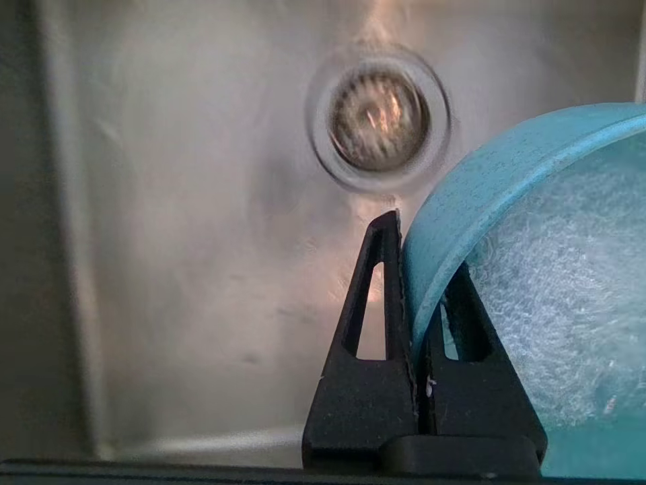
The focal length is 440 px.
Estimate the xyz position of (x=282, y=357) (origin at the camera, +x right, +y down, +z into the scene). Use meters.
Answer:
(-0.033, 0.096, 0.367)

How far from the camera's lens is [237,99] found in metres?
0.332

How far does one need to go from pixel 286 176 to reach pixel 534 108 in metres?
0.210

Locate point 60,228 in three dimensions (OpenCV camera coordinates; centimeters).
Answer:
(-18.9, -1.0, 33.3)

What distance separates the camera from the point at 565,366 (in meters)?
0.162

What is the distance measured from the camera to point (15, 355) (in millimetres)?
291

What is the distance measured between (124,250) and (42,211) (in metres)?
0.059

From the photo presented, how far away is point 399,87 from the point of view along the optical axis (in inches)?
13.31

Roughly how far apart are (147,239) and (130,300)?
50 mm

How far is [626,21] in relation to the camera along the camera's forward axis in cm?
33.6

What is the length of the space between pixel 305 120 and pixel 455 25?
13.9 cm

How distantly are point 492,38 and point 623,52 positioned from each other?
0.113 metres

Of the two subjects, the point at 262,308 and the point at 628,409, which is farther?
the point at 262,308

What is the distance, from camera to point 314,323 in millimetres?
365

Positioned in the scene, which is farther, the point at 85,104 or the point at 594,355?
the point at 85,104

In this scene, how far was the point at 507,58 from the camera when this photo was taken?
13.36 inches

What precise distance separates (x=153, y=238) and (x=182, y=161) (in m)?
0.064

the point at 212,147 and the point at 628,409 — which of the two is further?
the point at 212,147

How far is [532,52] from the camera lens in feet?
1.113

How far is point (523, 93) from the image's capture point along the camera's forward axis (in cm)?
34.4

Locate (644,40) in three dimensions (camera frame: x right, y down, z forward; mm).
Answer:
(263, -166, 337)
